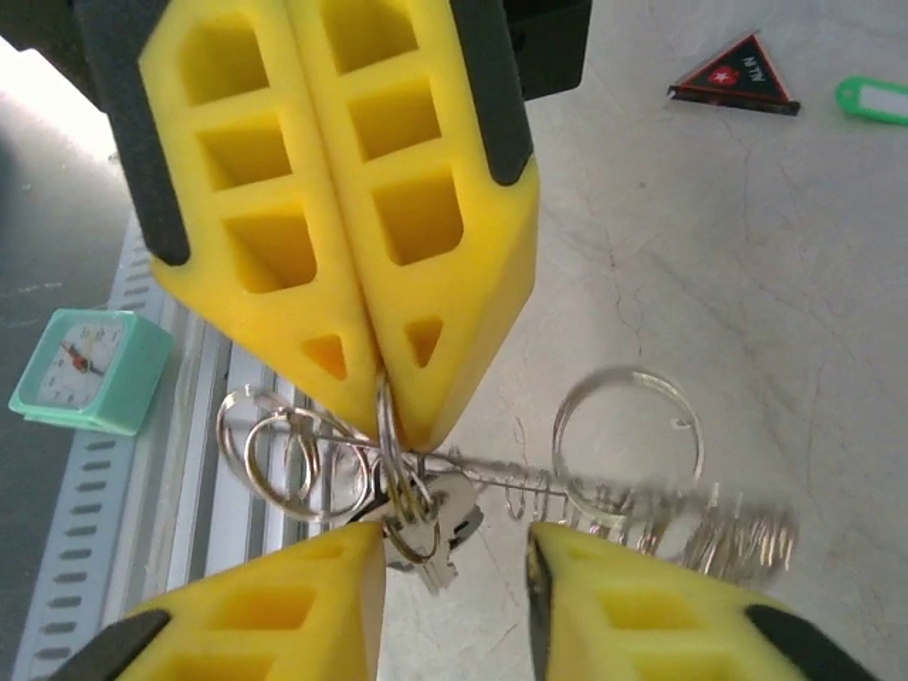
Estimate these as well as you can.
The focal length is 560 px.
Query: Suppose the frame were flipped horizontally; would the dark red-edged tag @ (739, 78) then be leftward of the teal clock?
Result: Yes
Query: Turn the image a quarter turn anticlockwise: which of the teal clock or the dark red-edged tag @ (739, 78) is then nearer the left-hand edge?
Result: The dark red-edged tag
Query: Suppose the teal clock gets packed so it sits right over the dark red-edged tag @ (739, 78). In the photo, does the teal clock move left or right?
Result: Right
